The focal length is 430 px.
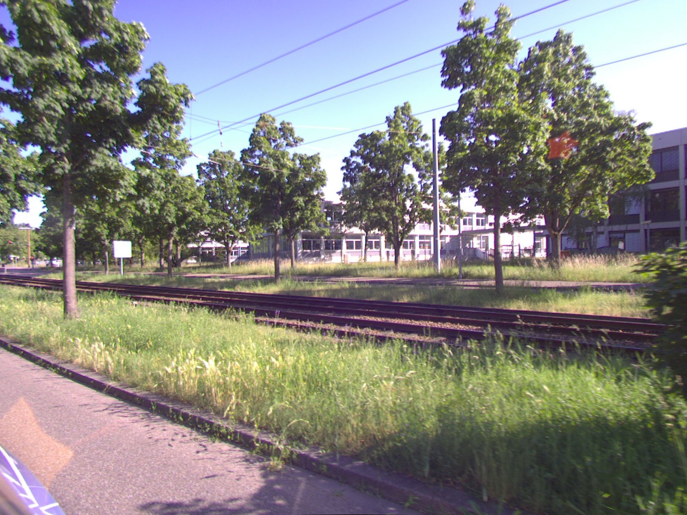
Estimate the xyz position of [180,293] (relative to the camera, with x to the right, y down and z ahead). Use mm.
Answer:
(-8787, 1873, 23392)

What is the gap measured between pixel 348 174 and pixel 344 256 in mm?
28036

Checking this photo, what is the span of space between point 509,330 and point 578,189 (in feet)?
75.2

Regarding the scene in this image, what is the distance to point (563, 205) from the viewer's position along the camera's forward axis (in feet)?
72.2

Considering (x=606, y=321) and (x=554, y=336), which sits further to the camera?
(x=606, y=321)

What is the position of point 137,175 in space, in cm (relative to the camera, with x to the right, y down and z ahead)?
(-499, -193, 1052)

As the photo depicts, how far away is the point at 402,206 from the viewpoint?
123 ft

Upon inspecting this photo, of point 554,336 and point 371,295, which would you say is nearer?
point 554,336

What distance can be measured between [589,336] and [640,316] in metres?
2.71

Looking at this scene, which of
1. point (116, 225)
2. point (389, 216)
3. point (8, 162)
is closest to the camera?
point (8, 162)

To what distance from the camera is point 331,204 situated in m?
59.9

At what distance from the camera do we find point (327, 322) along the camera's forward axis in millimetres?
11660

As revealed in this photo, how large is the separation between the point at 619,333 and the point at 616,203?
37099 millimetres

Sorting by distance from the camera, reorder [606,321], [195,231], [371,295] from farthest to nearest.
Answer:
1. [195,231]
2. [371,295]
3. [606,321]

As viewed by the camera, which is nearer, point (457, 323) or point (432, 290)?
point (457, 323)

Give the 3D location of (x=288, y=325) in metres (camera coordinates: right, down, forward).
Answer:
(-1.48, 1.78, 11.63)

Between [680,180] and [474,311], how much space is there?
42585 millimetres

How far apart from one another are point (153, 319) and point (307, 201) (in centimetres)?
1416

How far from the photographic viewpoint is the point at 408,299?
15.0 m

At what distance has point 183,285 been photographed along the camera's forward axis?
27141 millimetres

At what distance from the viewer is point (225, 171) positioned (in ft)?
158

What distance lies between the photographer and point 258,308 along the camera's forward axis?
15.1 m

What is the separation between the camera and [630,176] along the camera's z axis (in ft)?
77.4
